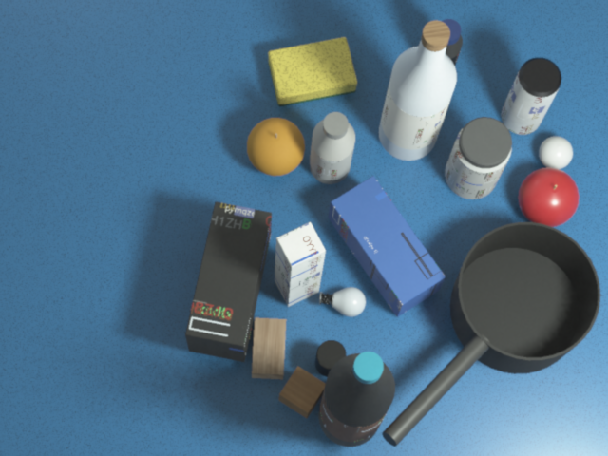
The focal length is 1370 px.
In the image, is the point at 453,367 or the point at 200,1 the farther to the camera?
the point at 200,1

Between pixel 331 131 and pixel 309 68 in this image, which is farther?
pixel 309 68

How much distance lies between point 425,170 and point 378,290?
173 mm

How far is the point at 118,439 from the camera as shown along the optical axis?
1.654 metres

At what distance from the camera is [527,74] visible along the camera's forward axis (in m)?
1.668

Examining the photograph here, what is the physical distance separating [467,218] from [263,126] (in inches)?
11.29

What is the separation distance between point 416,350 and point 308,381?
15.0 centimetres

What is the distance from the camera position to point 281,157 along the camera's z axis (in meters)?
1.704

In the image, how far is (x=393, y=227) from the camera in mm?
1677

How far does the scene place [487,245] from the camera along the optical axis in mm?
1696

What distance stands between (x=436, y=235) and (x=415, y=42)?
0.269m

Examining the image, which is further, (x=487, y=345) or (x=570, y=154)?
(x=570, y=154)

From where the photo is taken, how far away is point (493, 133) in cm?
165.1

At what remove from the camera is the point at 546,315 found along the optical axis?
1712 mm

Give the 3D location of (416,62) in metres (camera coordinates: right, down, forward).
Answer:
(0.128, -0.188, 1.556)

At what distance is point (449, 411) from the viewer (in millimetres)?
1676

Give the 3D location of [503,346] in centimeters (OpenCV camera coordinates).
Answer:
(24.7, 14.7, 169.9)
